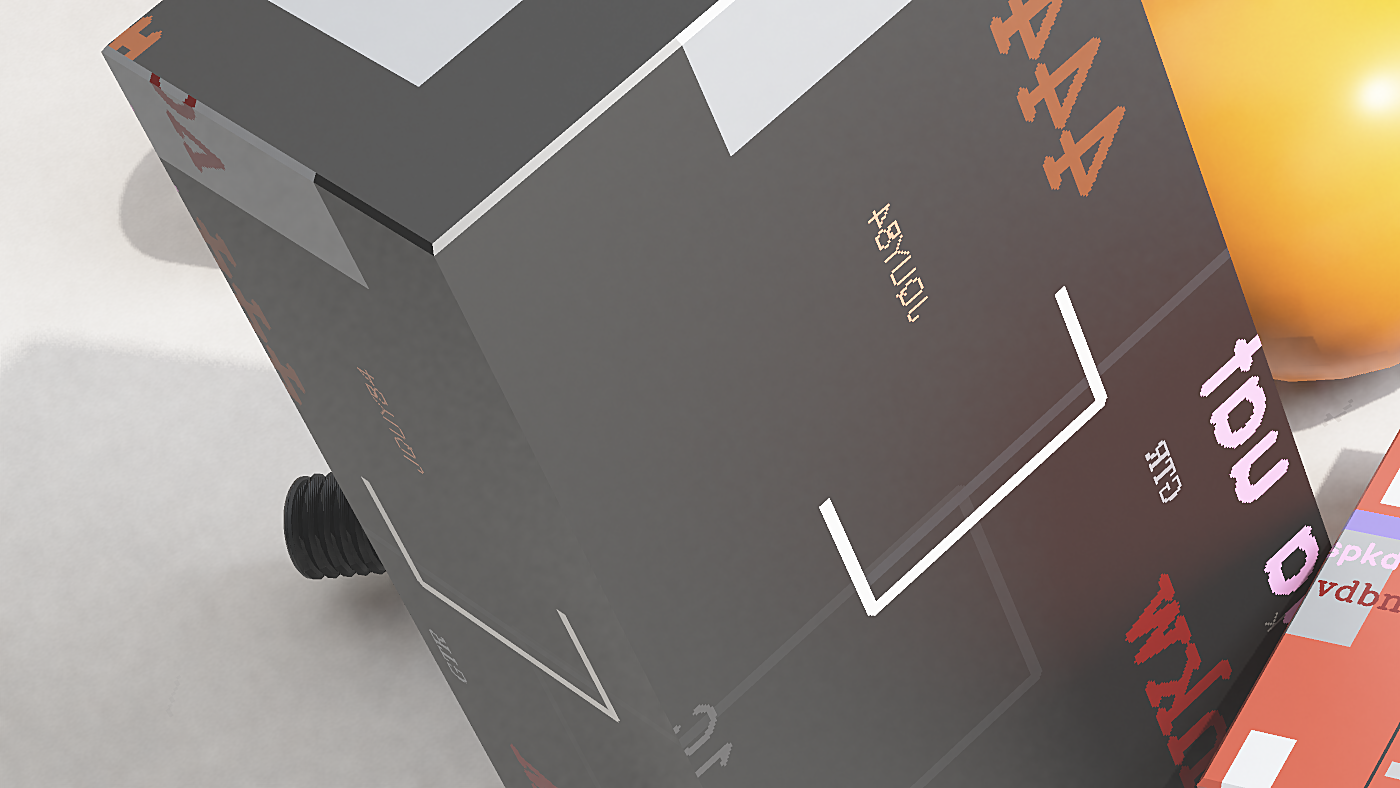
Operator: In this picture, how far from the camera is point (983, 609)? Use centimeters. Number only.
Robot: 59.7
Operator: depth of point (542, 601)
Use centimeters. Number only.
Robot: 57.5
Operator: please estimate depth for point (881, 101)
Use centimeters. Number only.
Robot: 55.1
